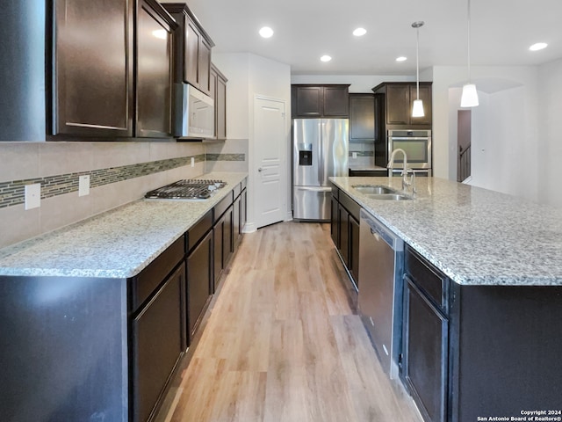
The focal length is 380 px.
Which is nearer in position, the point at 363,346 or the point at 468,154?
the point at 363,346

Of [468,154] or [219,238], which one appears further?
[468,154]

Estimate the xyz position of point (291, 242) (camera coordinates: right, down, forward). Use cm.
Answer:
(14, 43, 523)

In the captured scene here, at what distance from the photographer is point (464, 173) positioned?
11.1 meters

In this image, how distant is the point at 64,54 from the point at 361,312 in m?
2.30

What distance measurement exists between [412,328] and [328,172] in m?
4.93

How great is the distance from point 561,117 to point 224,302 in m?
6.30

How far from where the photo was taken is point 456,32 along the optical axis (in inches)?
185

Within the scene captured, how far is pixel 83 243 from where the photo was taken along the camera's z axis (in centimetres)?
159

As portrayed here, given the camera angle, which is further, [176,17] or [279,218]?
[279,218]

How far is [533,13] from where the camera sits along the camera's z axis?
414cm

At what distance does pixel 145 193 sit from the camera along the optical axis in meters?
3.00

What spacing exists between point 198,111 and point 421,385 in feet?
8.50

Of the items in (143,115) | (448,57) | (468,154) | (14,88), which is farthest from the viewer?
(468,154)

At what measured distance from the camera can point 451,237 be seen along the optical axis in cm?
162

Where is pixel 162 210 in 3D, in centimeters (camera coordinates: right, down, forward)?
(-76, 0, 241)

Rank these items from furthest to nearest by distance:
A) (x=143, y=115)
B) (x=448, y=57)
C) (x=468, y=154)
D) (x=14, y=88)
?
(x=468, y=154), (x=448, y=57), (x=143, y=115), (x=14, y=88)

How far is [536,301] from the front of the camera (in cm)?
123

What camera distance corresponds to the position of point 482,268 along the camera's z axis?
1.21 m

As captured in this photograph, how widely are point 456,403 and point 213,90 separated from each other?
4031 millimetres

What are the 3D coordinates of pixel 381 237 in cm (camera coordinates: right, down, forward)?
(55, 15, 209)

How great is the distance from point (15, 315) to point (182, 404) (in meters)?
0.95

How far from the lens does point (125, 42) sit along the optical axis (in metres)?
1.84
